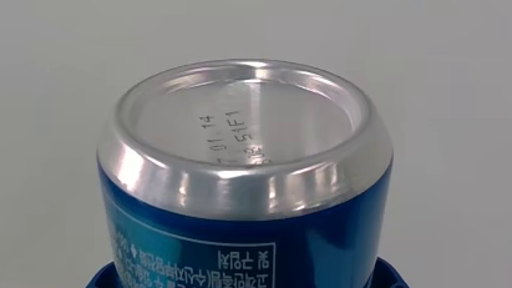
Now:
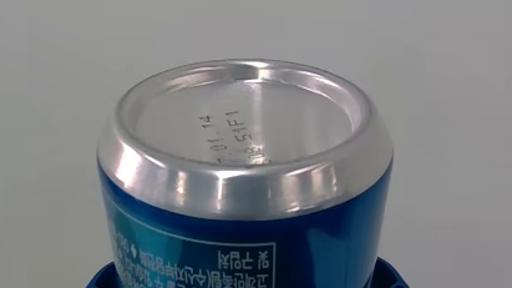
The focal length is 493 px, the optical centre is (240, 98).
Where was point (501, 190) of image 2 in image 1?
[427, 173]
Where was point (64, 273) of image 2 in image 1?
[71, 265]
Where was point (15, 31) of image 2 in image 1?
[26, 59]
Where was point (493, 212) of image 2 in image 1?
[423, 191]
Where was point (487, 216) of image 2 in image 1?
[419, 194]
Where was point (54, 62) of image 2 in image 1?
[61, 85]
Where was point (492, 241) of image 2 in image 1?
[424, 214]
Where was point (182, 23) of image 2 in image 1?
[171, 50]
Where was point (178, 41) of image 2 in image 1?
[168, 65]
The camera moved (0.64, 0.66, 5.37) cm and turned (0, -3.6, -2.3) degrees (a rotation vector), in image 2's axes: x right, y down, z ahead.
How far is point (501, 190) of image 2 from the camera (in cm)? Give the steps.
Same point in image 1: (427, 173)
Lens distortion: small
Without the rotation = (427, 173) rotated by (0, 3.6, 2.3) degrees = (460, 183)
Parallax in x = 460 - 501 = -41 px
Pixels from centre = 460 - 240 = 220 px
Depth = (focal length · move right - pixels from centre · move ahead) / parallax = (493 · 0.64 - 220 · 5.37) / (-41) = (315.52 - 1181.4) / (-41) = -865.88 / (-41) = 21.1 cm
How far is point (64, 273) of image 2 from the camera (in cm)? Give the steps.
Same point in image 1: (71, 265)
Lens distortion: small
Without the rotation = (71, 265) rotated by (0, 3.6, 2.3) degrees = (99, 256)
Parallax in x = 99 - 64 = 35 px
Pixels from centre = 99 - 240 = -141 px
Depth = (focal length · move right - pixels from centre · move ahead) / parallax = (493 · 0.64 - (-141) · 5.37) / 35 = (315.52 - (-757.17)) / 35 = 1072.69 / 35 = 30.6 cm
